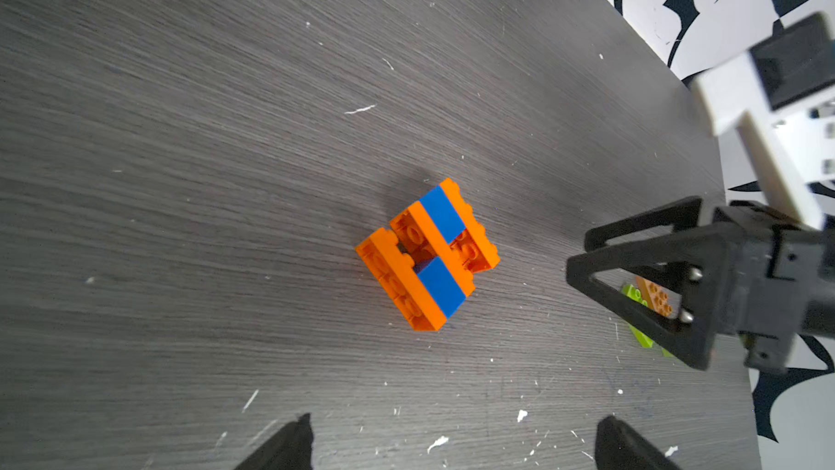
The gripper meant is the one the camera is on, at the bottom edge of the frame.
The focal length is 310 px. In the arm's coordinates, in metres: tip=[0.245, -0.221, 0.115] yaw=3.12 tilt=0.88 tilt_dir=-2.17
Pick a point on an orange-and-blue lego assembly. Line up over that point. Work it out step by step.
Orange-and-blue lego assembly: at (424, 277)
Where the gripper would land: (349, 396)
Gap right in the image ≈ 0.030 m
Gap up in the image ≈ 0.064 m
Image right, in the arm's axes = (cos(yaw), sin(yaw)) = (cos(3.12), sin(3.12)) = (-1.000, 0.022)
Image up, in the arm's axes = (-sin(yaw), cos(yaw)) = (-0.022, -1.000)
Move = gap right · image right + gap up · image up = 0.030 · (-1.000, 0.022) + 0.064 · (-0.022, -1.000) = (-0.031, -0.063) m
Target = tip + move = (0.245, -0.221) + (-0.031, -0.063) = (0.214, -0.284) m
Distance to move = √((-0.031)² + (-0.063)²) = 0.070 m
Lined up to begin with (within 0.02 m)? 0.070 ≥ 0.02, so no
